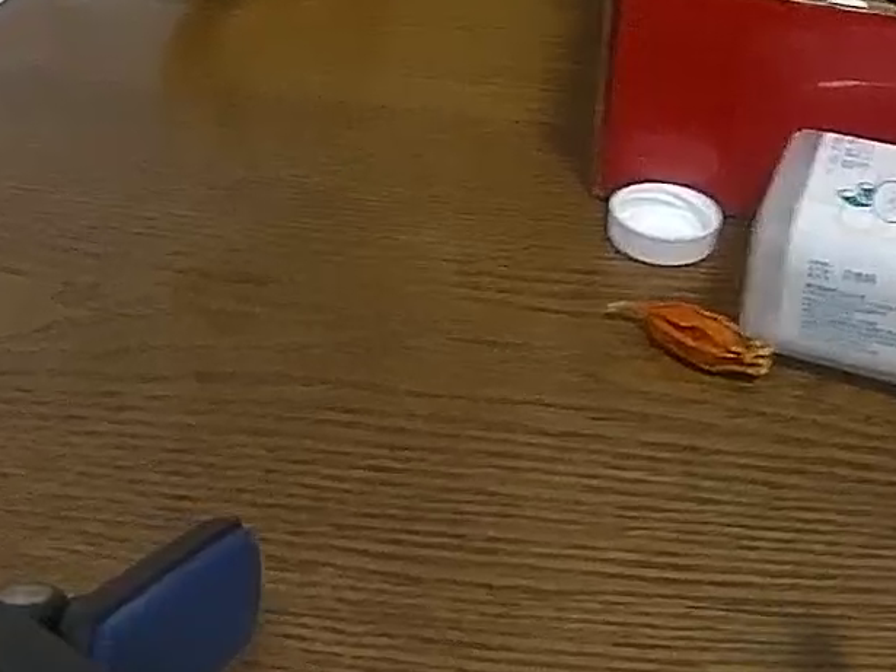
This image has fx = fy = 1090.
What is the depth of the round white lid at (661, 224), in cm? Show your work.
Real size ≈ 3.1 cm
Edge pixels: (608, 224), (720, 224)
Size in pixels = 720 - 608 = 112 px
Distance = focal length · real size / size in pixels = 1090 · 3.1 / 112 = 30.2 cm
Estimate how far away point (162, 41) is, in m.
0.397
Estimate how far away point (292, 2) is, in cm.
44.3
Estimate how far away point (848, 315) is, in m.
0.244
